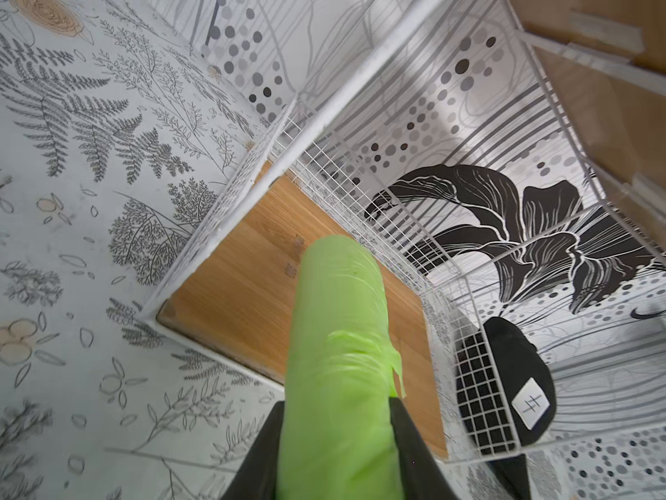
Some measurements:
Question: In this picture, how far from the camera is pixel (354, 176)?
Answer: 42.2 cm.

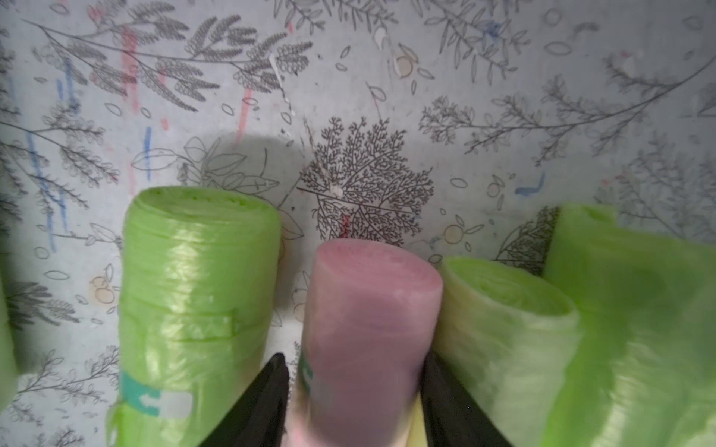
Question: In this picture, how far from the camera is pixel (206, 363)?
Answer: 8.1 cm.

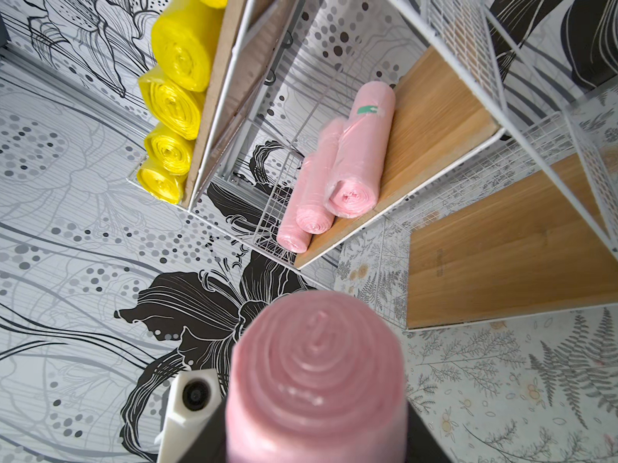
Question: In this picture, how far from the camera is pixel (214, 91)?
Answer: 18.9 cm.

